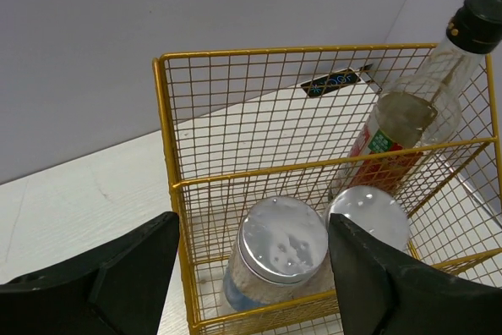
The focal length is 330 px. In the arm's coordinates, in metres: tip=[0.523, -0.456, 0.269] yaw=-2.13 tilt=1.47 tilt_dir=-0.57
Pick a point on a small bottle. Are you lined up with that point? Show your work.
Small bottle: pixel (416, 112)
Spot straight below the gripper: (234, 284)
Error right in the image ≈ 0.125 m
Error up in the image ≈ 0.113 m
Image right, in the arm's axes = (cos(yaw), sin(yaw)) = (cos(-2.13), sin(-2.13)) = (-0.531, -0.848)
Image up, in the arm's axes = (-sin(yaw), cos(yaw)) = (0.848, -0.531)
Move = error right × image right + error up × image up = 0.125 × (-0.531, -0.848) + 0.113 × (0.848, -0.531) = (0.029, -0.166) m
Target = tip + move = (0.523, -0.456) + (0.029, -0.166) = (0.552, -0.622) m
Length of the move = √(0.029² + (-0.166)²) = 0.169 m
Lined up (within 0.02 m)? 0.169 ≥ 0.02, so no
